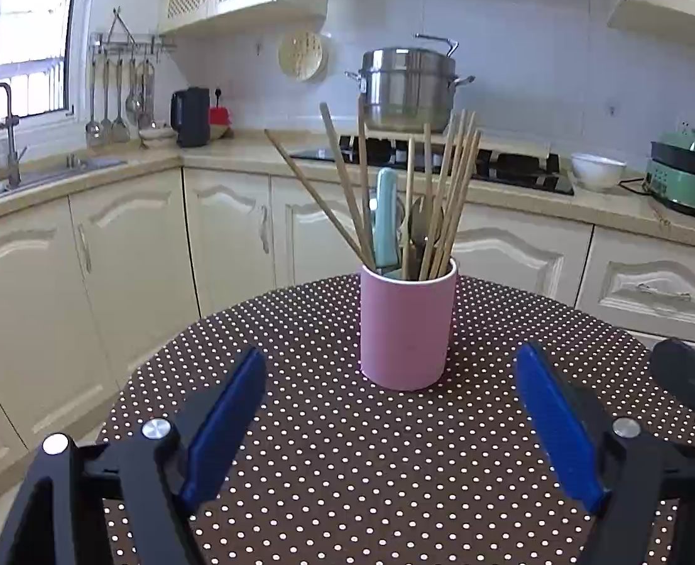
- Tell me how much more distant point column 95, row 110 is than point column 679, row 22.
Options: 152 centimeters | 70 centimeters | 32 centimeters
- 70 centimeters
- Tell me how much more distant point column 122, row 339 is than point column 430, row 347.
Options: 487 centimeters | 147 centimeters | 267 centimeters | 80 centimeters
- 80 centimeters
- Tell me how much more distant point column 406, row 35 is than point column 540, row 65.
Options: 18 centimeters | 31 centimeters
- 18 centimeters
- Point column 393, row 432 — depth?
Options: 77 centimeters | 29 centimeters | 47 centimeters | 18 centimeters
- 29 centimeters
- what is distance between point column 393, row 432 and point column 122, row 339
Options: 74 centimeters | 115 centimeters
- 115 centimeters
